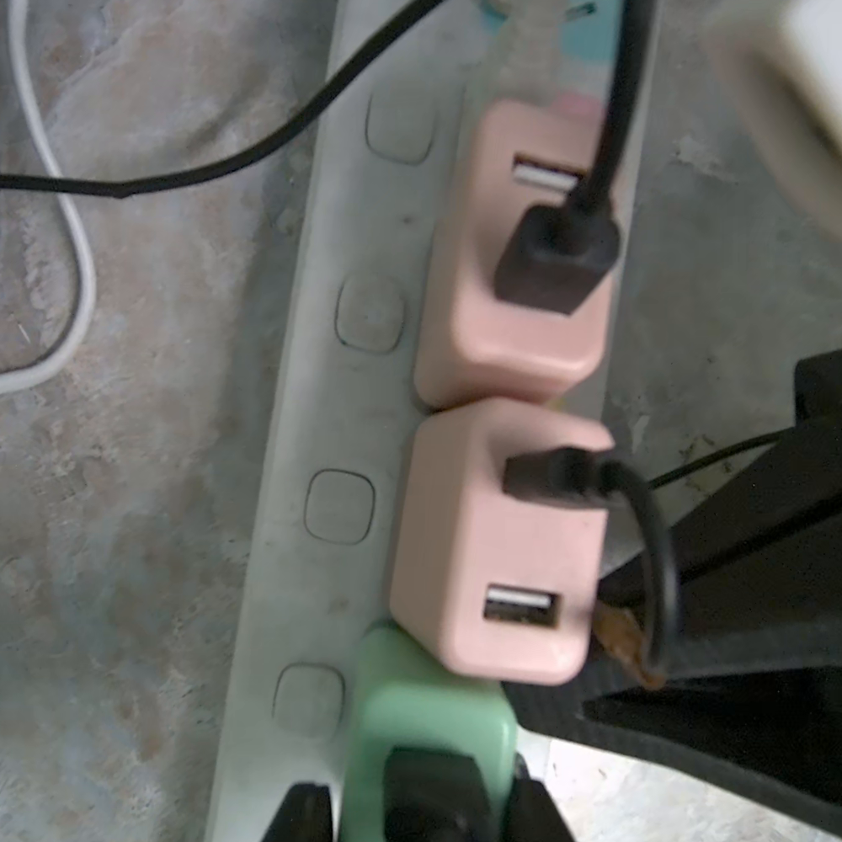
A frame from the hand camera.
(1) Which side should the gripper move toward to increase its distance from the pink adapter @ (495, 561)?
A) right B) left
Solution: B
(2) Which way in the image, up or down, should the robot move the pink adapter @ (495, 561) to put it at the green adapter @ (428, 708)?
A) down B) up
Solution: A
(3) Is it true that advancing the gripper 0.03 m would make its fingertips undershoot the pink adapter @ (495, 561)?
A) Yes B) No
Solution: B
